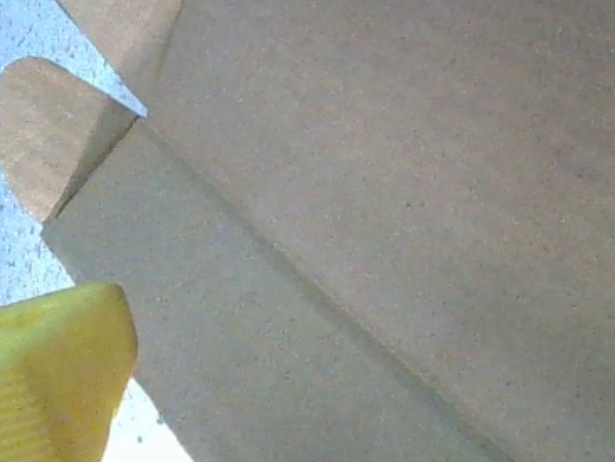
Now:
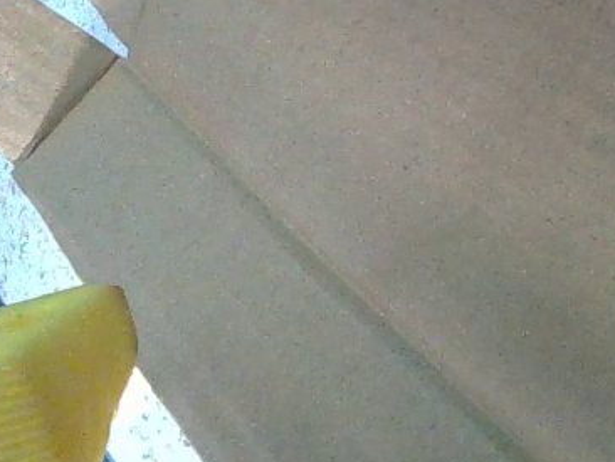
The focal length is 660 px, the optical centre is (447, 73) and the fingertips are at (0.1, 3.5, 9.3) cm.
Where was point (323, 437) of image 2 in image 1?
out of view
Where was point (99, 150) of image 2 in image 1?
[123, 207]
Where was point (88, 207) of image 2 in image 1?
[113, 263]
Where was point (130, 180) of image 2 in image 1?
[152, 234]
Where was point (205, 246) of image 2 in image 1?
[224, 293]
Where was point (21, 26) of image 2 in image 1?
[47, 92]
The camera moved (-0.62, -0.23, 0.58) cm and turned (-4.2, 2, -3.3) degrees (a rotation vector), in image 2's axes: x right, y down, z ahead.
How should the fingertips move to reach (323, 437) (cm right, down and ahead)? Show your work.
Same point in image 1: out of view, so can't triangulate
Depth ≈ 13.5 cm
Right of the camera = (x − centre x) × depth / focal length = (323 − 447) × 13.5 / 660 = -2.5 cm
Down from the camera = (y − centre y) × depth / focal length = (437 − 73) × 13.5 / 660 = 7.4 cm
Offset = (right, down, depth) − fingertips = (-2.5, 7.4, 13.5) − (0.1, 3.5, 9.3) = (-2.6, 3.9, 4.2) cm
Would closing now pinch that exact spot? no
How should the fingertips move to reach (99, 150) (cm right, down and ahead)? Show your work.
Same point in image 1: (123, 207)
Lens distortion: small
With the camera's turn undone = (123, 207) rotated by (4.2, -2, 3.3) degrees = (92, 140)
Disparity in y = 140 − 150 = -10 px
Pixels from centre = 140 − 73 = 67 px
Depth = (focal length × move down − pixels from centre × move ahead) / disparity = (660 × (-0.23) − 67 × 0.58) / (-10) = (-151.8 − 38.86) / (-10) = -190.66 / (-10) = 19.1 cm
Right of the camera = (x − centre x) × depth / focal length = (99 − 447) × 19.1 / 660 = -10.1 cm
Down from the camera = (y − centre y) × depth / focal length = (150 − 73) × 19.1 / 660 = 2.2 cm
Offset = (right, down, depth) − fingertips = (-10.1, 2.2, 19.1) − (0.1, 3.5, 9.3) = (-10.2, -1.3, 9.8) cm
Would closing now pinch that exact spot? no
